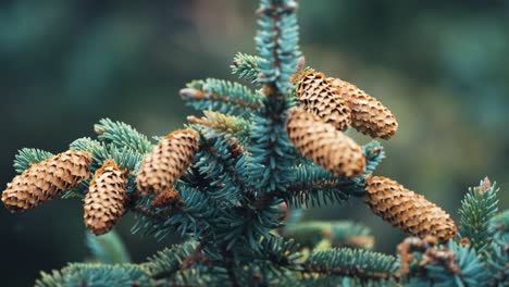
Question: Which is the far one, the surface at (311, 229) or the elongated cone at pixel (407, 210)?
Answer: The surface at (311, 229) is the farther one.

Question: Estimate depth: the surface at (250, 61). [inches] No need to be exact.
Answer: Depth: 36 in.

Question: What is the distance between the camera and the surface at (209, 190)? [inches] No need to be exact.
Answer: Somewhere near 35 in.

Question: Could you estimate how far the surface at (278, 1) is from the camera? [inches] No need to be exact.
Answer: It's 32 in away.

